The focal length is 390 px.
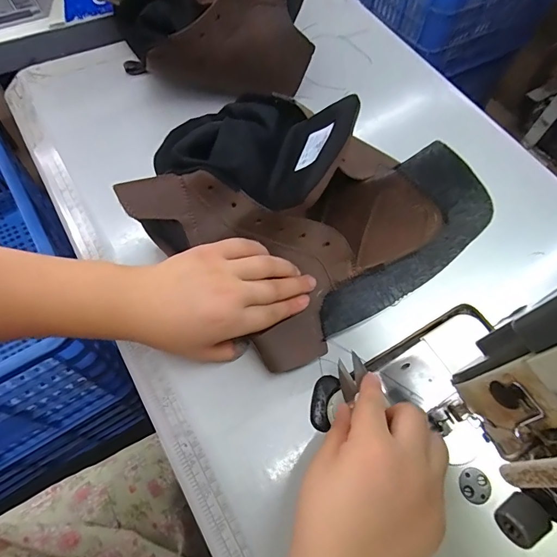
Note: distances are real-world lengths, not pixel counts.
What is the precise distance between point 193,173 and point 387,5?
1.100 meters

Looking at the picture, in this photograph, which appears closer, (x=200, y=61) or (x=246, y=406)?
(x=246, y=406)

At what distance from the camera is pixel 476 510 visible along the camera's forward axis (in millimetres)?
300

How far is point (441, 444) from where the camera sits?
0.247 m

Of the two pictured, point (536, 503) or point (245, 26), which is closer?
point (536, 503)

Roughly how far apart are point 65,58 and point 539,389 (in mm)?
594

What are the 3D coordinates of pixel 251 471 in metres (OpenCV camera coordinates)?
(-0.021, 0.150, 0.304)

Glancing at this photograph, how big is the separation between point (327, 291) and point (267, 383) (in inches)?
3.79

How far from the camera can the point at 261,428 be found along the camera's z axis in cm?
31.7

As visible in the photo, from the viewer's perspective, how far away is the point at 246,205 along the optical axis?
31.9 centimetres

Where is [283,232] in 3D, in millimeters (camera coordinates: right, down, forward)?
(4, -40, 337)

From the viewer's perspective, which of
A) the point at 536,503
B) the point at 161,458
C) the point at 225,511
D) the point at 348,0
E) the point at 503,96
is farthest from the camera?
the point at 503,96

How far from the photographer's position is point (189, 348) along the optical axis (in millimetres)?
302

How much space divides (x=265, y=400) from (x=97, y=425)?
1.950ft

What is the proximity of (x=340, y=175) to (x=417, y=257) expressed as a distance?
100 mm

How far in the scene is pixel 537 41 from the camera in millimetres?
1329

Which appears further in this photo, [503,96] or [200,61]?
[503,96]

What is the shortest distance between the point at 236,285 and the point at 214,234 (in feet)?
0.177

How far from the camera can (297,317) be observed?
337mm

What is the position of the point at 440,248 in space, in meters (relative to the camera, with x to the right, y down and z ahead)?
(0.142, -0.026, 0.342)

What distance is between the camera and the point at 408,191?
300 mm

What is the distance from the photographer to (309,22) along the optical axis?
564 mm

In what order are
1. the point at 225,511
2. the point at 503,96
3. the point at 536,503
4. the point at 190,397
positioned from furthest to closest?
the point at 503,96
the point at 190,397
the point at 225,511
the point at 536,503
